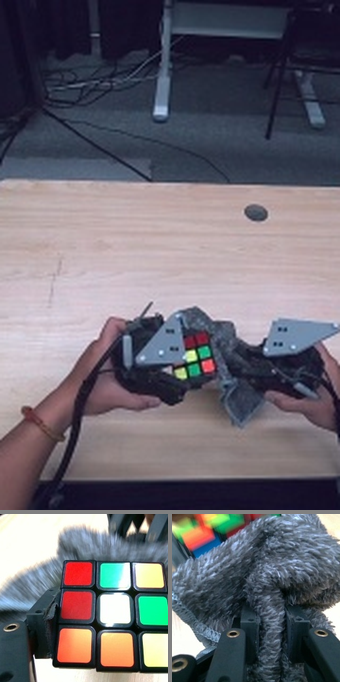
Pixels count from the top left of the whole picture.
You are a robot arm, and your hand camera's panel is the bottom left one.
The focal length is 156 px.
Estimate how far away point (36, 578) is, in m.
0.13
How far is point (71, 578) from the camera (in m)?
0.10
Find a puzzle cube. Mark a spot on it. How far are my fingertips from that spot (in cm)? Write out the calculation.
Where the fingertips would meet: pixel (114, 602), depth ≈ 11.2 cm
Puzzle cube: pixel (115, 614), depth ≈ 8.8 cm
Ahead = object depth - fingertip depth = 8.8 - 11.2 = -2.4 cm
Right of the fingertips ≈ -0.2 cm
Down from the fingertips ≈ 0.6 cm
Straight-line distance = sqrt(ahead^2 + right^2 + down^2) = sqrt((-2.4)^2 + (-0.2)^2 + 0.6^2) = 2.5 cm
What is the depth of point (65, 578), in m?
0.10
